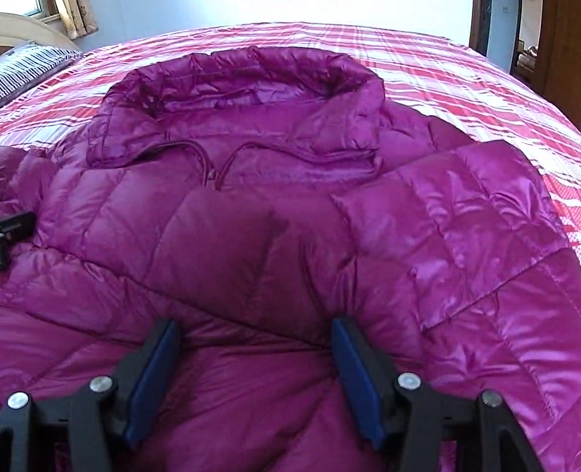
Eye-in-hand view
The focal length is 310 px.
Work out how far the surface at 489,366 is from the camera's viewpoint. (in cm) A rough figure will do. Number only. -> 10
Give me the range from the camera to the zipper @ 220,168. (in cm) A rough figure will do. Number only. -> 19
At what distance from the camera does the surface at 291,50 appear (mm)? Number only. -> 221
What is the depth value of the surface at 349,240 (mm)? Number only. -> 136
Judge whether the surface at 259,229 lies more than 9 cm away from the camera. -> yes
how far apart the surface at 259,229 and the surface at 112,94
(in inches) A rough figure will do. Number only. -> 9
